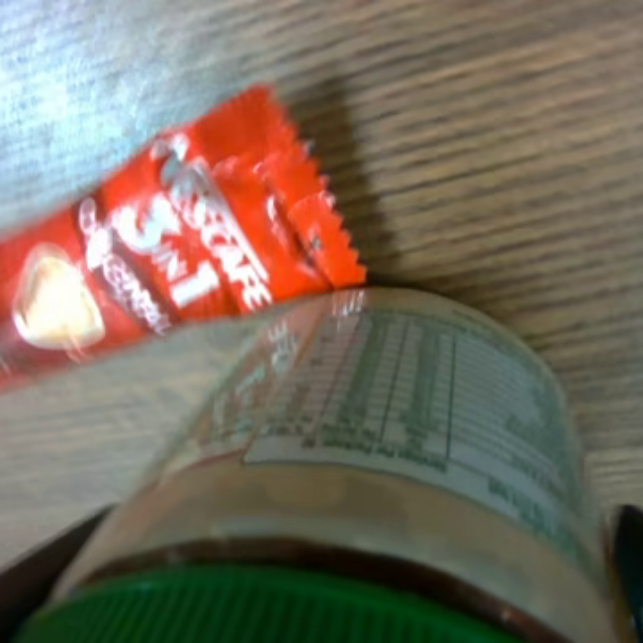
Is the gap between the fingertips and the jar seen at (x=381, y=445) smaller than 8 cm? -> yes
